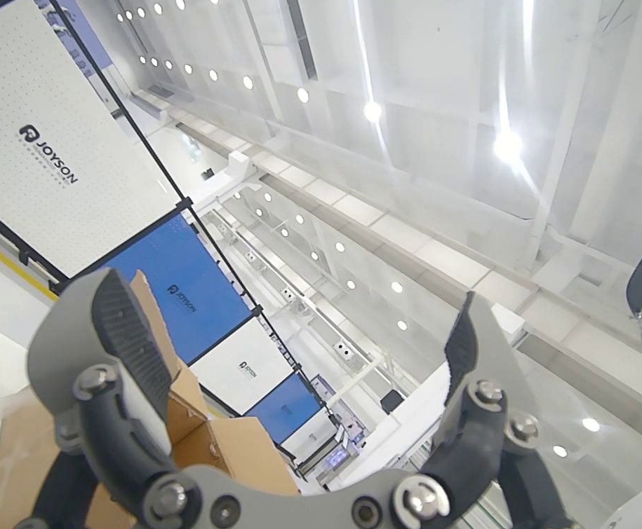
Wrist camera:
Estimate how far the point at (x=276, y=404) lies from the point at (x=401, y=373) in the physical scene.
(1) 867 cm
(2) 228 cm
(3) 445 cm
(4) 1689 cm
Answer: (3)
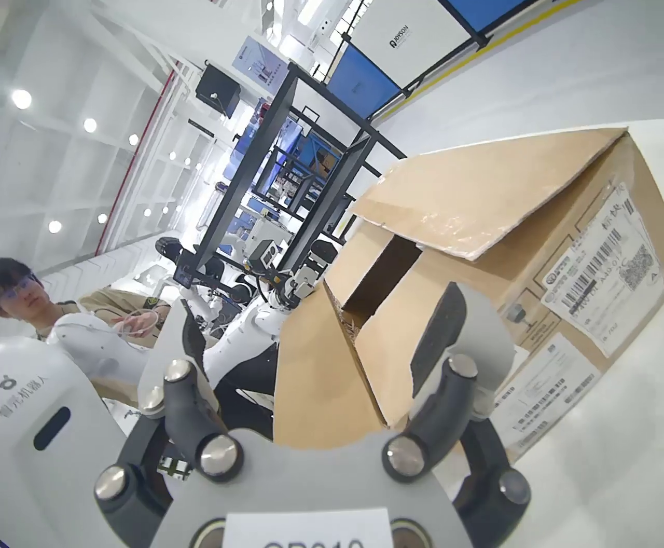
Estimate how far the point at (x=598, y=419) lies from the point at (x=193, y=441) in the physical scene.
(1) 30 cm
(2) 60 cm
Answer: (1)
